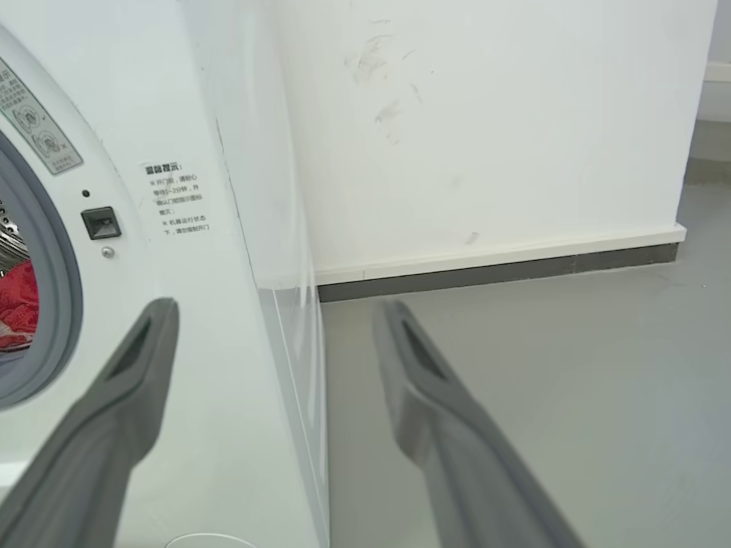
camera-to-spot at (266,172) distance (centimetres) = 44.0
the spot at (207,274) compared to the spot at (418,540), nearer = spot at (207,274)
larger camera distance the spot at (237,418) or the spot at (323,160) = spot at (323,160)
